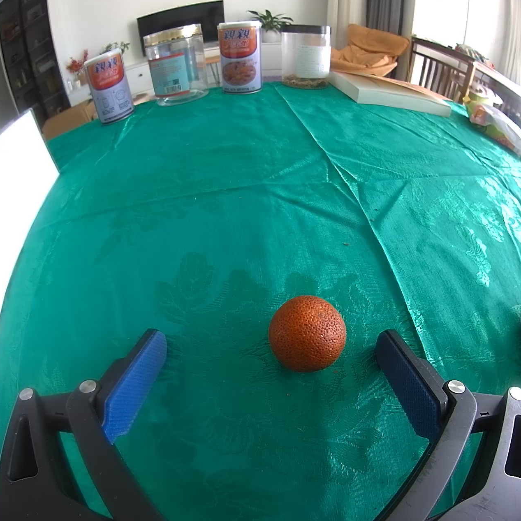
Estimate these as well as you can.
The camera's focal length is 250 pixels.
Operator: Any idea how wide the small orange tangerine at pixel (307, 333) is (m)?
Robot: 0.030
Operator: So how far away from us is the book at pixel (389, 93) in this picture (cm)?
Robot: 29.5
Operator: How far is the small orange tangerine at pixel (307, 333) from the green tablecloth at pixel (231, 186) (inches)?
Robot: 5.1
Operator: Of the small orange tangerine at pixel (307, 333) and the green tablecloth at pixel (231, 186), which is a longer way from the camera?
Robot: green tablecloth
